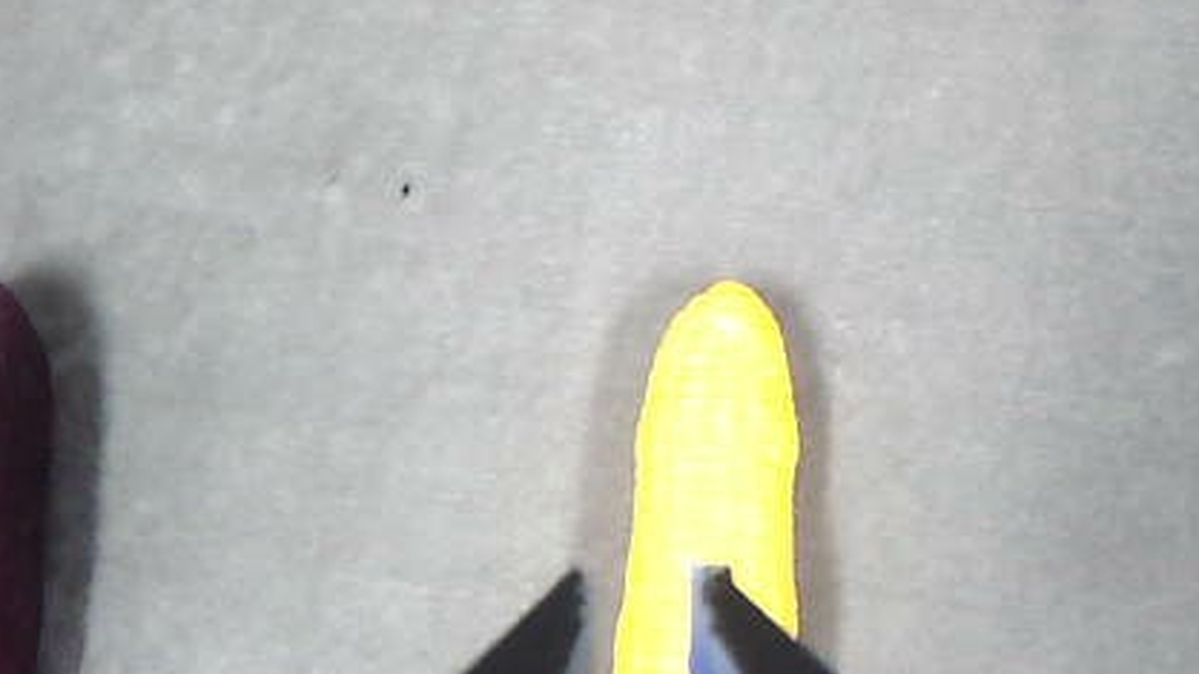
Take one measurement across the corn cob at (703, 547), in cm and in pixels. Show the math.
Real size ≈ 4.0 cm
Edge pixels: (629, 539), (795, 557)
Apparent size = √((795 - 629)² + (557 - 539)²) = 167 px
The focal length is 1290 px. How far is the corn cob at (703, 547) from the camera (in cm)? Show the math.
Depth = focal length · real size / apparent size = 1290 · 4.0 / 167 = 30.9 cm
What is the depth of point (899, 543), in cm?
33.8
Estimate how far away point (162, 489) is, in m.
0.368
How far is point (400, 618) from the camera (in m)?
0.347
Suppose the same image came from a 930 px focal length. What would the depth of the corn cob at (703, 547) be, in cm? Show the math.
Depth = focal length · real size / apparent size = 930 · 4.0 / 167 = 22.3 cm
